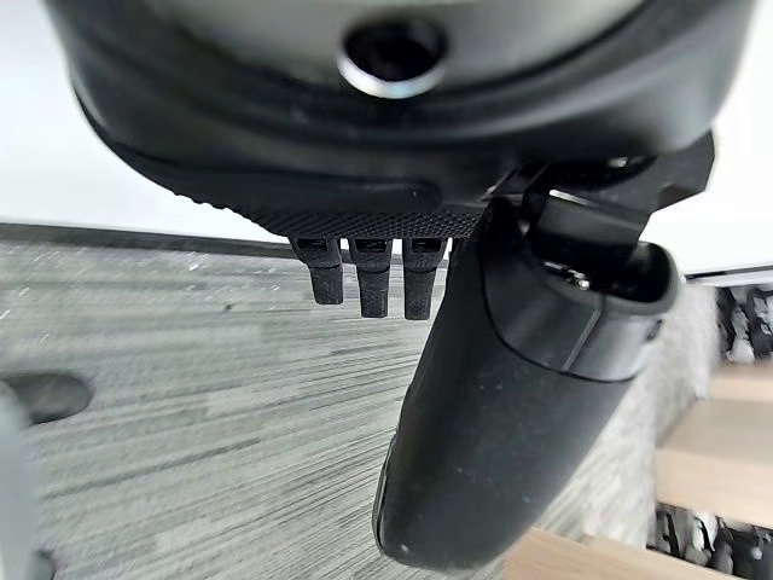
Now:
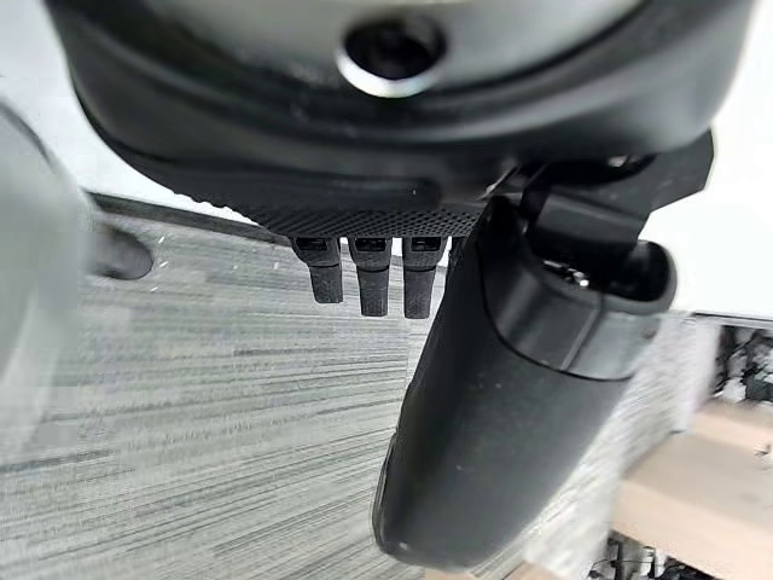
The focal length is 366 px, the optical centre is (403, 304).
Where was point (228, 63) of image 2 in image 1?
on the gripper
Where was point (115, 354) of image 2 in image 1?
[242, 358]
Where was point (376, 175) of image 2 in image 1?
on the gripper
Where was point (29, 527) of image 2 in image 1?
[195, 505]
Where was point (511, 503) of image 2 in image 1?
on the gripper
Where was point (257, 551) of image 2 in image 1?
[360, 525]
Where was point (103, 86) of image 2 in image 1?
on the gripper
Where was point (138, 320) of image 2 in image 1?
[254, 330]
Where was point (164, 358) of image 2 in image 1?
[275, 358]
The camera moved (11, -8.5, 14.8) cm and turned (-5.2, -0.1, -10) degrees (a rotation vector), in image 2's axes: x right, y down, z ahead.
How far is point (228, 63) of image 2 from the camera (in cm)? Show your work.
Match in image 1: it moves with the camera, so can't triangulate
Depth by eye ~ 4.4 cm
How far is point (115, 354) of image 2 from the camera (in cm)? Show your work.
Match in image 1: (242, 358)
Lens distortion: small
Corrected for the turn = (242, 358) rotated by (5.2, 0.1, 10) degrees = (240, 296)
Disparity in x = 240 - 115 = 125 px
Pixels from centre = 240 - 403 = -163 px
Depth = (focal length * move right - pixels from centre * move ahead) / disparity = (366 * 11 - (-163) * 14.8) / 125 = (4026 - (-2412.4)) / 125 = 6438.4 / 125 = 51.5 cm
